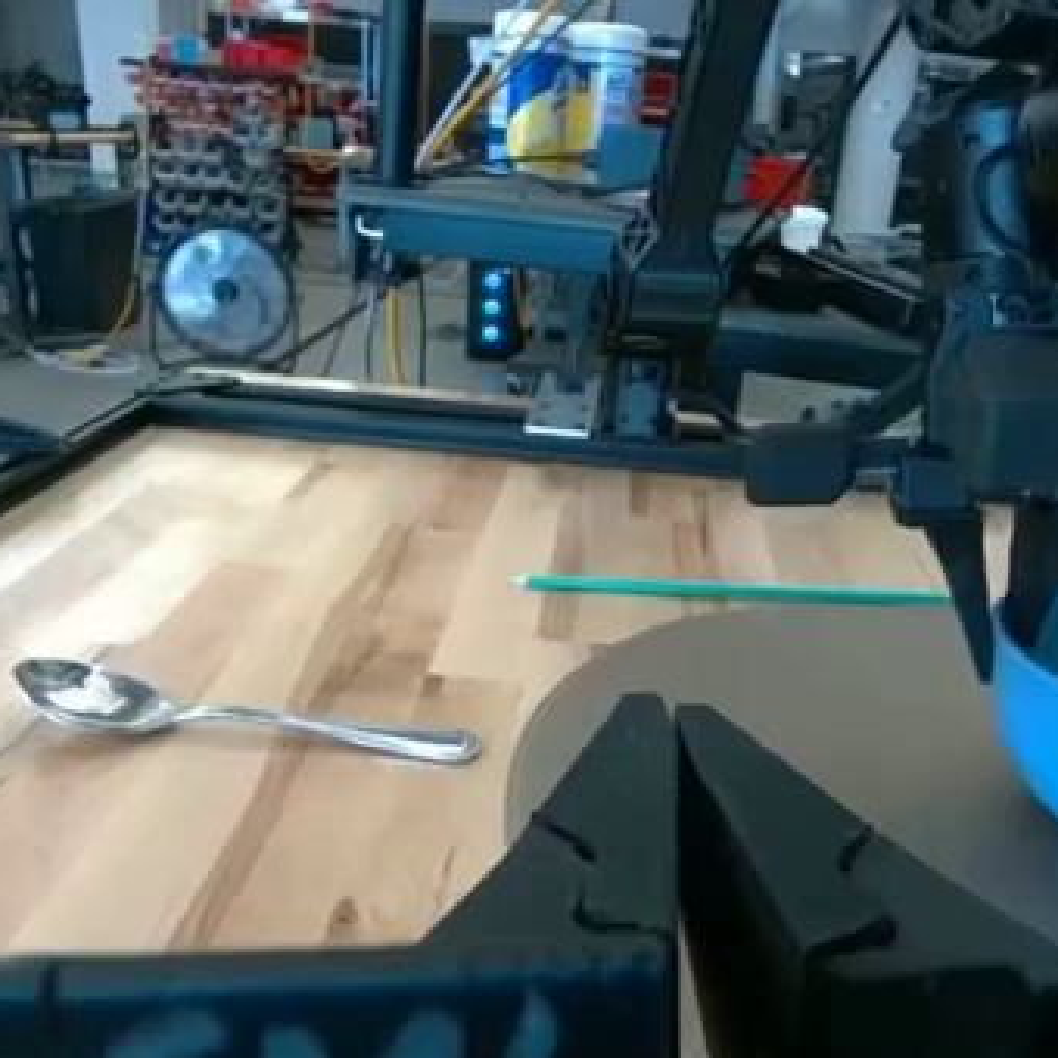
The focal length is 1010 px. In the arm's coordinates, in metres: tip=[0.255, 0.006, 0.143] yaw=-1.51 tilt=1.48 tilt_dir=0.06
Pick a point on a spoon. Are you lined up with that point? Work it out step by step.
Spoon: pixel (94, 701)
Spot straight below the gripper: below the image
Offset right in the image ≈ -0.172 m
Offset up in the image ≈ 0.201 m
Image right, in the arm's axes = (cos(yaw), sin(yaw)) = (cos(-1.51), sin(-1.51)) = (0.061, -0.998)
Image up, in the arm's axes = (-sin(yaw), cos(yaw)) = (0.998, 0.061)
Move = offset right · image right + offset up · image up = -0.172 · (0.061, -0.998) + 0.201 · (0.998, 0.061) = (0.190, 0.184) m
Target = tip + move = (0.255, 0.006) + (0.190, 0.184) = (0.445, 0.190) m
Distance to move = √(0.190² + 0.184²) = 0.264 m
Lined up (within 0.02 m)? 0.264 ≥ 0.02, so no
